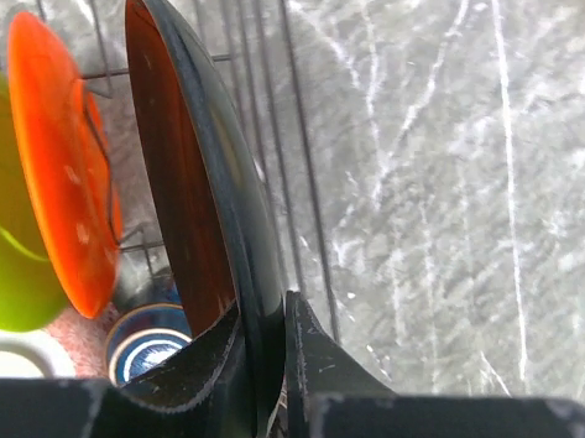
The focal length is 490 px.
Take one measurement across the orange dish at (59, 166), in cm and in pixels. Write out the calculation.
Actual span ≈ 14.0 cm
Opposite edges: (36, 17), (97, 317)
Span in pixels = √((97 - 36)² + (317 - 17)²) = 306 px
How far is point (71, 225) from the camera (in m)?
0.195
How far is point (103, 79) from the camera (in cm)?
31.3
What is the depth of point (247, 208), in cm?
11.5
